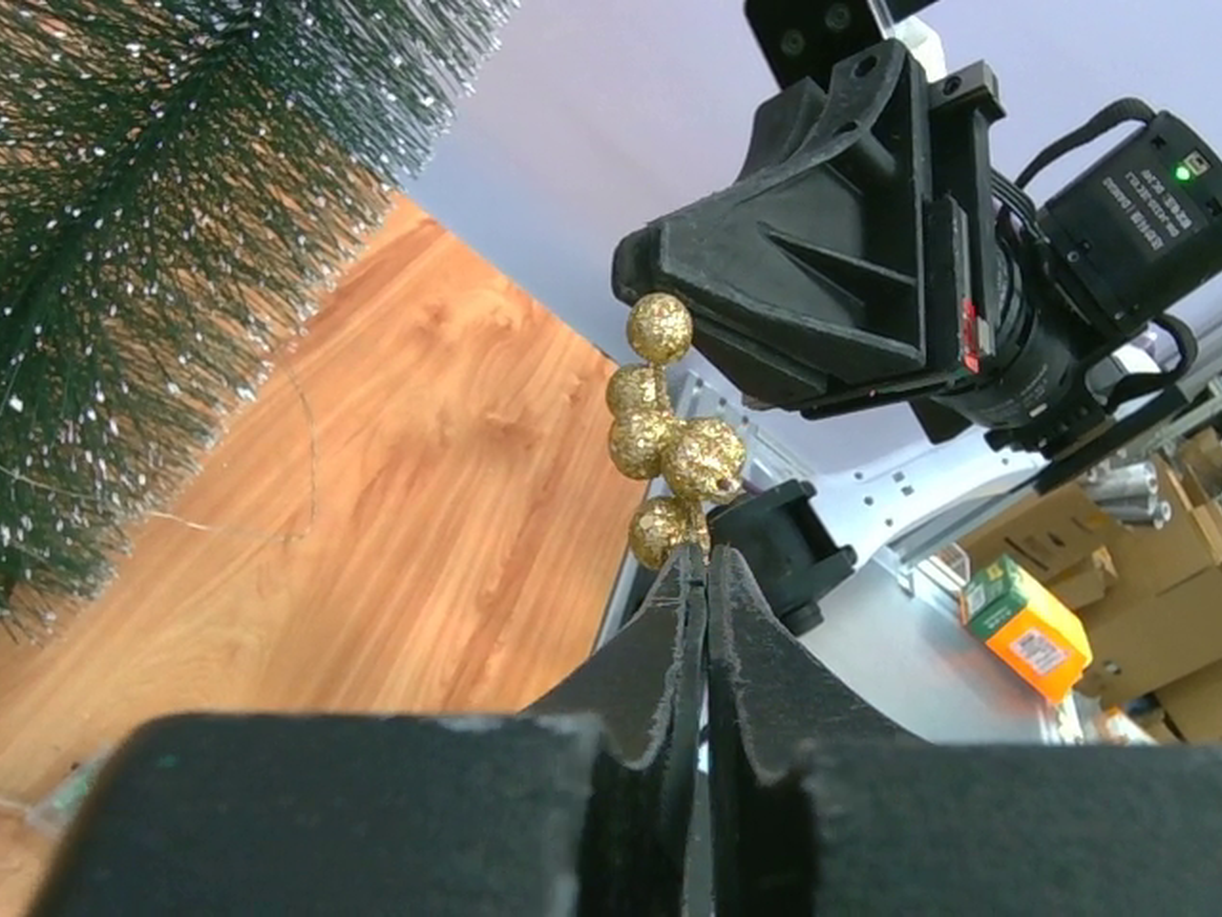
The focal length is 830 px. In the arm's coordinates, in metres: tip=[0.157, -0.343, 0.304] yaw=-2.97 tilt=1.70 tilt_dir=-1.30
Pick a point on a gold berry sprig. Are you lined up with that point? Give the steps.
Gold berry sprig: pixel (688, 449)
Going straight down, the gripper lands: below the image
Gap right in the image: about -0.013 m
Gap up in the image: about 0.010 m
Image right, in the arm's axes = (cos(yaw), sin(yaw)) = (cos(-2.97), sin(-2.97)) = (-0.985, -0.171)
Image up, in the arm's axes = (-sin(yaw), cos(yaw)) = (0.171, -0.985)
Move = gap right * image right + gap up * image up = -0.013 * (-0.985, -0.171) + 0.010 * (0.171, -0.985) = (0.015, -0.008) m
New position = tip + move = (0.157, -0.343) + (0.015, -0.008) = (0.172, -0.351) m
Length of the move = sqrt(0.015^2 + (-0.008)^2) = 0.017 m
Lined up (within 0.02 m)? 0.017 < 0.02, so yes
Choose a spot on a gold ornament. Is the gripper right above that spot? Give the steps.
Gold ornament: pixel (659, 319)
Going straight down, the gripper lands: below the image
Gap right in the image: about -0.022 m
Gap up in the image: about 0.040 m
Image right, in the arm's axes = (cos(yaw), sin(yaw)) = (cos(-2.97), sin(-2.97)) = (-0.985, -0.171)
Image up, in the arm's axes = (-sin(yaw), cos(yaw)) = (0.171, -0.985)
Move = gap right * image right + gap up * image up = -0.022 * (-0.985, -0.171) + 0.040 * (0.171, -0.985) = (0.029, -0.036) m
New position = tip + move = (0.157, -0.343) + (0.029, -0.036) = (0.186, -0.379) m
Length of the move = sqrt(0.029^2 + (-0.036)^2) = 0.046 m
Lined up (within 0.02 m)? 0.046 >= 0.02, so no
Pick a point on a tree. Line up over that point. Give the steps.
Tree: pixel (153, 151)
Going straight down, the gripper lands: below the image
Gap right in the image: about -0.126 m
Gap up in the image: about 0.096 m
Image right, in the arm's axes = (cos(yaw), sin(yaw)) = (cos(-2.97), sin(-2.97)) = (-0.985, -0.171)
Image up, in the arm's axes = (-sin(yaw), cos(yaw)) = (0.171, -0.985)
Move = gap right * image right + gap up * image up = -0.126 * (-0.985, -0.171) + 0.096 * (0.171, -0.985) = (0.141, -0.073) m
New position = tip + move = (0.157, -0.343) + (0.141, -0.073) = (0.298, -0.416) m
Length of the move = sqrt(0.141^2 + (-0.073)^2) = 0.159 m
Lined up to begin with (within 0.02 m)? 0.159 >= 0.02, so no
